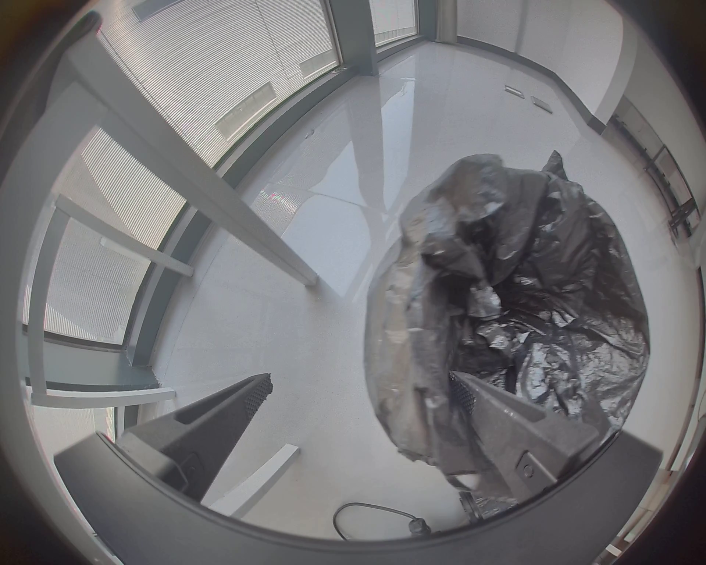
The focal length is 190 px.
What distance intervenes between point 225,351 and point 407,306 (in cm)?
42.3

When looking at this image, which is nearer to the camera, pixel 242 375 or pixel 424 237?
pixel 424 237

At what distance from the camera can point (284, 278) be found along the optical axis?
37.7 centimetres

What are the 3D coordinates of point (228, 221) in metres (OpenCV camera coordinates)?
(-0.117, -0.057, 0.155)

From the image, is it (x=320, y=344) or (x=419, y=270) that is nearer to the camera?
(x=419, y=270)

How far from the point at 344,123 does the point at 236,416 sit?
725 mm

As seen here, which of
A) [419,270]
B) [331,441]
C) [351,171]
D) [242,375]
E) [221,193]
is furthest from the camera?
[351,171]

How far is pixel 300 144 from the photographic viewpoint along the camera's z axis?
0.500m

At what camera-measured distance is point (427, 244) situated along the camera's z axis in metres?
0.094

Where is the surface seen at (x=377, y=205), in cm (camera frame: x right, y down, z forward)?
(5.2, -16.8, 39.5)

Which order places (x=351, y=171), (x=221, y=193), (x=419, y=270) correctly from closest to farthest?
(x=419, y=270) < (x=221, y=193) < (x=351, y=171)

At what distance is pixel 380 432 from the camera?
0.884 feet

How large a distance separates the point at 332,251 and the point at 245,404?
1.089ft

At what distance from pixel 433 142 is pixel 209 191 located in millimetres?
556

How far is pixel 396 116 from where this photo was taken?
48.6 centimetres

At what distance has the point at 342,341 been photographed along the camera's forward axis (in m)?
0.325

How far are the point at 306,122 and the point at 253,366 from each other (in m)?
0.758

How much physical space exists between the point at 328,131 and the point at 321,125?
2.14 inches

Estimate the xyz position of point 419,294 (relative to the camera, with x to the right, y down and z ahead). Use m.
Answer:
(0.032, 0.005, 0.088)

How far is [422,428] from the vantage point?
6.9 cm

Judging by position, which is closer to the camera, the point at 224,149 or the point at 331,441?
the point at 331,441

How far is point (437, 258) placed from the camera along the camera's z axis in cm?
9.4

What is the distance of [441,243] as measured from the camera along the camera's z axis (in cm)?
9.3
